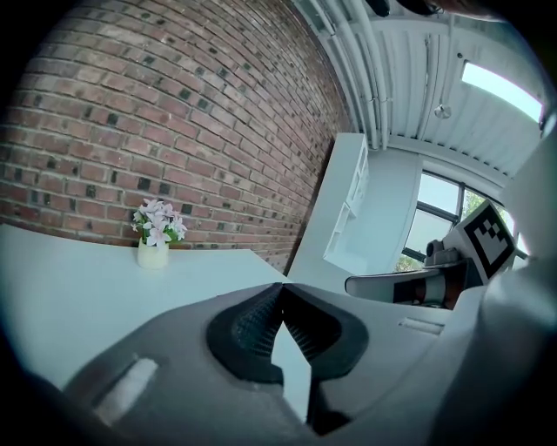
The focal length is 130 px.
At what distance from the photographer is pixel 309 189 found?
1107 mm

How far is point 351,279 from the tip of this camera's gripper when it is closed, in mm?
75

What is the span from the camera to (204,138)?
16.20 inches

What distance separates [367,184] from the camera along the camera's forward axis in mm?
1818

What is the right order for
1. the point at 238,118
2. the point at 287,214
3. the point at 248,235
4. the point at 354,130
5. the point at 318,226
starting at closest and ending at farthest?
1. the point at 238,118
2. the point at 248,235
3. the point at 287,214
4. the point at 318,226
5. the point at 354,130

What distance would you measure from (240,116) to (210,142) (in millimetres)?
187

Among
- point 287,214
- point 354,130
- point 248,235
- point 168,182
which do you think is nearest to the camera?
point 168,182

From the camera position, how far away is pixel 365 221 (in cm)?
179.5

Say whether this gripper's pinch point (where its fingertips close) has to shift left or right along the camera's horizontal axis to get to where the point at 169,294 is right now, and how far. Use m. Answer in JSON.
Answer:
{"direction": "left", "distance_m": 0.292}

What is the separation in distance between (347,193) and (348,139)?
531mm

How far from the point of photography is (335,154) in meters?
1.072

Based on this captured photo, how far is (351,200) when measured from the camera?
3.694 ft

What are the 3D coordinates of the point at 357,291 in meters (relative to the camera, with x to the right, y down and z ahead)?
(0.084, 0.077, 0.122)

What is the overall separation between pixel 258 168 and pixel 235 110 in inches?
11.72

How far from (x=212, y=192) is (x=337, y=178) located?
38.12 inches

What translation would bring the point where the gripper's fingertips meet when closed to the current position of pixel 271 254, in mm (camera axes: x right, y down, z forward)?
(-76, 211, 902)

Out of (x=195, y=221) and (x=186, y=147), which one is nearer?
(x=186, y=147)

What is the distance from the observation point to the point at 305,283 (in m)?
1.075

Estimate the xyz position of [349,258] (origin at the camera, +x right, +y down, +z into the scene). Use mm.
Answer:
(795, 429, 1387)

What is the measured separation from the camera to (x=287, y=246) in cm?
114.9

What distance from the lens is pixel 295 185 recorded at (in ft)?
3.106

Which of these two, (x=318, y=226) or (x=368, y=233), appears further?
(x=368, y=233)

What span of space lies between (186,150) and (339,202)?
3.423ft

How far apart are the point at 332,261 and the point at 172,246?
1.059 metres

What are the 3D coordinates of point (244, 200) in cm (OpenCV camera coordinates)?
(-18.8, -10.6, 65.9)

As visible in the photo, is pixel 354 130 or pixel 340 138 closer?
pixel 340 138

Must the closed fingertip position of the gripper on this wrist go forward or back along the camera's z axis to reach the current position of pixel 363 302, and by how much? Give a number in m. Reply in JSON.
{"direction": "back", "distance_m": 0.046}
